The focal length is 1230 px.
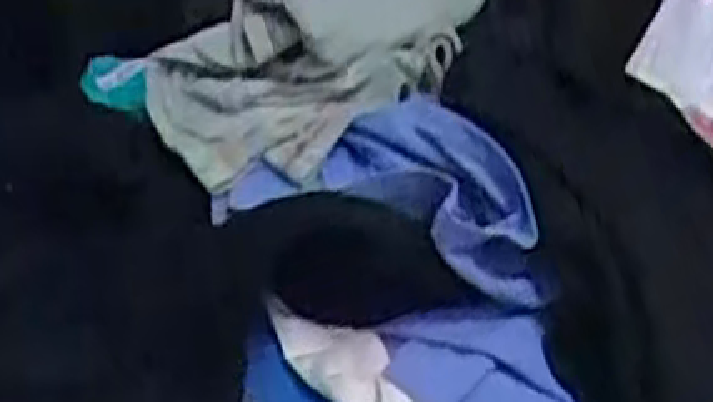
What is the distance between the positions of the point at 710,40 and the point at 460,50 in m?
0.376

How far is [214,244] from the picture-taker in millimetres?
626

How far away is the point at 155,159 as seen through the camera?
0.720m

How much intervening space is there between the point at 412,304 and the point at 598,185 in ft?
0.410

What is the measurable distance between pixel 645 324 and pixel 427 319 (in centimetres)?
11.6

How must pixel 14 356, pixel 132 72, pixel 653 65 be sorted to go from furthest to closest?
pixel 653 65 → pixel 132 72 → pixel 14 356

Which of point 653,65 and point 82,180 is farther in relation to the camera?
point 653,65

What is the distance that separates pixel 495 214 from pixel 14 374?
0.259 m

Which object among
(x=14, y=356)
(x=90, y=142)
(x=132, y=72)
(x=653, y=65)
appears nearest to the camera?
(x=14, y=356)

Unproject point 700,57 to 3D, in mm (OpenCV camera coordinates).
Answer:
(289, -120, 1027)

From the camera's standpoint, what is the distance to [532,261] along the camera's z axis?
2.071 feet

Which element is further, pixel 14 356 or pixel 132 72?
pixel 132 72

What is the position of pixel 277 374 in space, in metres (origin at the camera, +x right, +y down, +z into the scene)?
(-0.042, 0.092, 0.656)

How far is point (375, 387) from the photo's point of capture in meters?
0.635

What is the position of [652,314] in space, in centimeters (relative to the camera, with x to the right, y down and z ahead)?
(15.8, 6.1, 65.1)

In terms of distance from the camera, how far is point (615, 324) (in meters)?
0.642

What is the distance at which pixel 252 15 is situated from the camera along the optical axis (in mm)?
743

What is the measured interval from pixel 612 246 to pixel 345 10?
22.0cm

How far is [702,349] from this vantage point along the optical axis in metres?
0.653

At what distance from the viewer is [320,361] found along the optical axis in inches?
25.88

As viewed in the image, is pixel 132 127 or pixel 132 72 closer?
pixel 132 127

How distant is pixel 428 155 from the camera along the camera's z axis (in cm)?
68.0

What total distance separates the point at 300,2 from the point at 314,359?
0.218 meters
